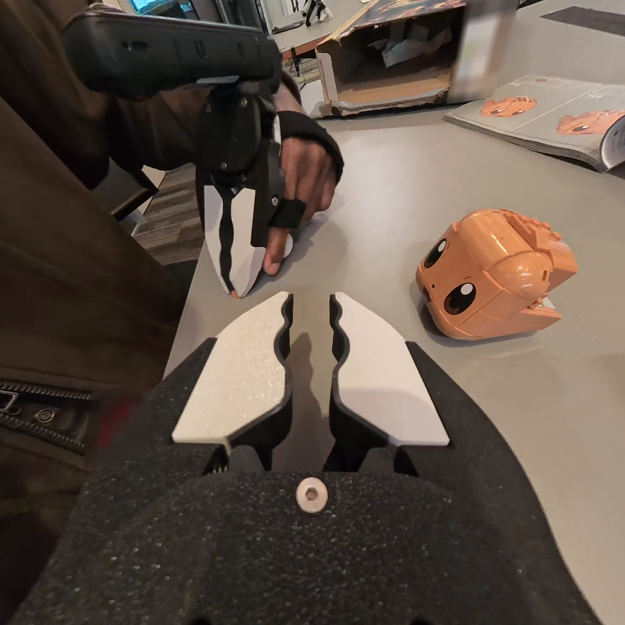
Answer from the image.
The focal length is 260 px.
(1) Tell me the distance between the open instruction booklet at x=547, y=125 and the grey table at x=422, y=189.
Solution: 13.9 centimeters
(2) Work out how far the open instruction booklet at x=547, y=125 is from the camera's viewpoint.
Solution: 26.4 centimeters
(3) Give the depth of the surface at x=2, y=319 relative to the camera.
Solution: 15.1 centimeters
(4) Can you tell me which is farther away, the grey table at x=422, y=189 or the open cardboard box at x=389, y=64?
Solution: the open cardboard box
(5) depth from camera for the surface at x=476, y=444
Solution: 6.4 centimeters
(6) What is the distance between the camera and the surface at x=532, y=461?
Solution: 12.7 centimeters
